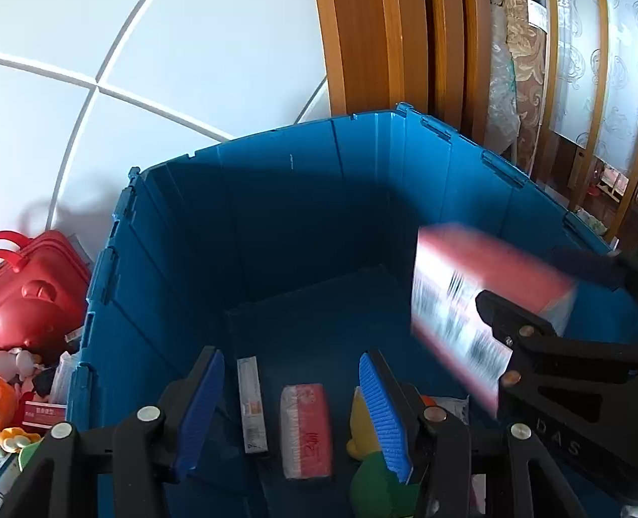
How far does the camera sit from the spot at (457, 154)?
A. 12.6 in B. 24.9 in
A.
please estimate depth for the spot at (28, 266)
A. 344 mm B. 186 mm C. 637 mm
A.
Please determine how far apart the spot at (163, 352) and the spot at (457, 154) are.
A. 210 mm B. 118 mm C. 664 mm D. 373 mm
D.
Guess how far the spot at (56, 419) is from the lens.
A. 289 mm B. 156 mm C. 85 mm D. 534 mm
A.
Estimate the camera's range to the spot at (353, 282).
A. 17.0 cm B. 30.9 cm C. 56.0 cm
C.
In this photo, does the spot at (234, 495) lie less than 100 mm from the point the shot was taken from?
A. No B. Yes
A.
